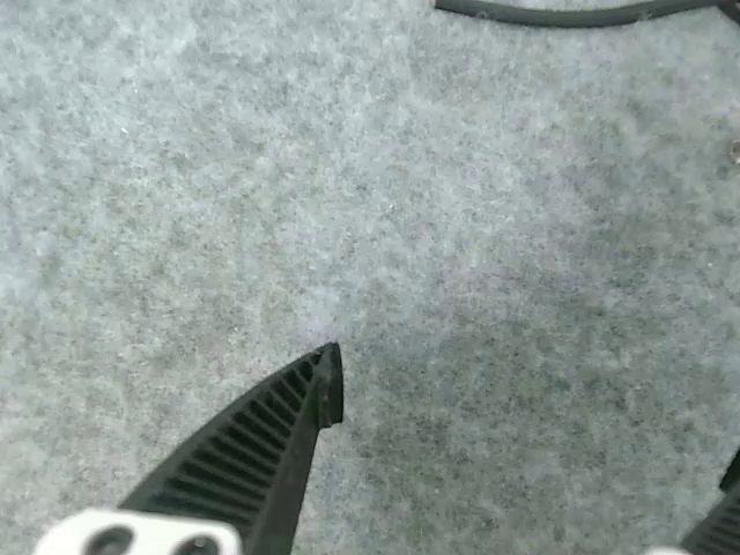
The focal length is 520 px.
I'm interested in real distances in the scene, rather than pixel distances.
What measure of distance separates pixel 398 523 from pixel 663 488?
69 millimetres

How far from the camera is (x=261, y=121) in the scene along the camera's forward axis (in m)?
0.141

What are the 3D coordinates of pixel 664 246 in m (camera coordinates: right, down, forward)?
(0.076, -0.008, 0.140)

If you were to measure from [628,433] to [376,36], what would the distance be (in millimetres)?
125

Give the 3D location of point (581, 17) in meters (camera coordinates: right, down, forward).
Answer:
(0.056, -0.072, 0.145)

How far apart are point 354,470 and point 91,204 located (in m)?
0.098

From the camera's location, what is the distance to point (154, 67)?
14.2 cm

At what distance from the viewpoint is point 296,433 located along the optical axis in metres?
0.093

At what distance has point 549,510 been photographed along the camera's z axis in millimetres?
133

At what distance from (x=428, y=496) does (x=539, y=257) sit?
6.8cm

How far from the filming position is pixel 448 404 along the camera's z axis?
0.135 m

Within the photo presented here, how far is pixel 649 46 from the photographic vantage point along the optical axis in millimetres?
145

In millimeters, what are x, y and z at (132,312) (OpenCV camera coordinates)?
(-64, 9, 136)

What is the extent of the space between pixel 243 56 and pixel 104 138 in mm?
43

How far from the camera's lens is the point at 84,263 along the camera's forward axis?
0.450 ft

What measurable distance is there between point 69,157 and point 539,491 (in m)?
0.151

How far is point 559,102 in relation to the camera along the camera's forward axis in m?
0.143

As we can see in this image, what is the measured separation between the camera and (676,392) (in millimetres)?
137
